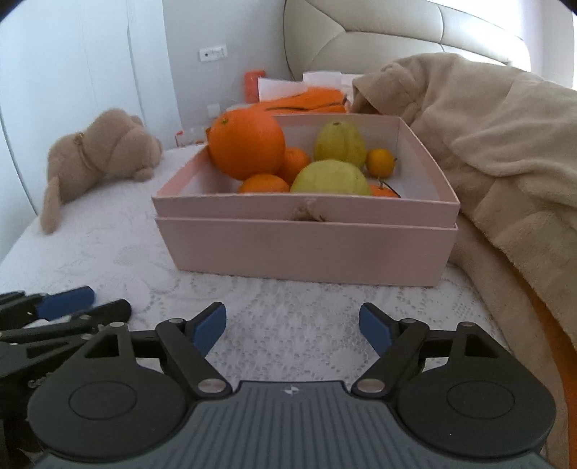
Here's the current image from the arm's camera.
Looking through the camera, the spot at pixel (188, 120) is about 152.9 cm away.
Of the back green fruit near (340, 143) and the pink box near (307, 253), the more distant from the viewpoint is the back green fruit.
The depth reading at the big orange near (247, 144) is 21.3 cm.
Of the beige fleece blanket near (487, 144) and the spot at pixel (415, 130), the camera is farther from the spot at pixel (415, 130).
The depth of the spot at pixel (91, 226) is 26.7 cm.
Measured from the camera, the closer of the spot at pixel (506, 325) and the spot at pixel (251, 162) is the spot at pixel (506, 325).
